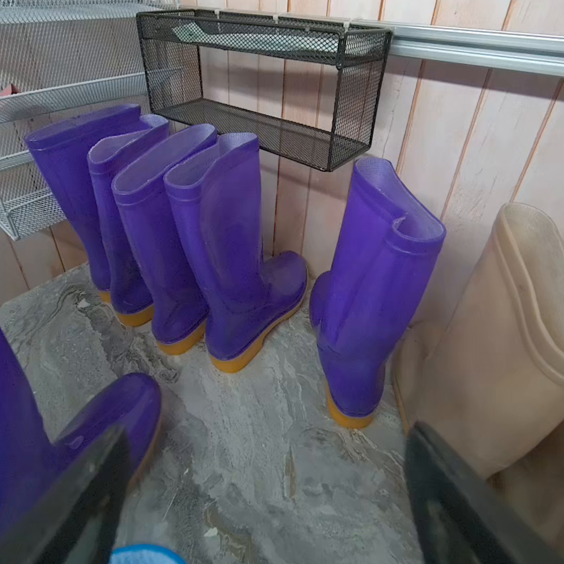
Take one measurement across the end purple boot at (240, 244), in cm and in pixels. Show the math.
True span ≈ 25.8 cm
Endpoints: (214, 145), (264, 337)
Span in the image = √((264 - 214)² + (337 - 145)²) = 198 px
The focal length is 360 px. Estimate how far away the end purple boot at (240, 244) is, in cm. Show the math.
Distance from the camera = focal length × true span / span in the image = 360 × 25.8 / 198 = 46.9 cm
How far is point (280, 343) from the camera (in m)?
0.542
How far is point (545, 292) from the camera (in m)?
0.237
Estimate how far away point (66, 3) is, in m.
0.504
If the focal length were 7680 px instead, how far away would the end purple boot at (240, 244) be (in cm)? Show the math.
Distance from the camera = focal length × true span / span in the image = 7680 × 25.8 / 198 = 1000.7 cm
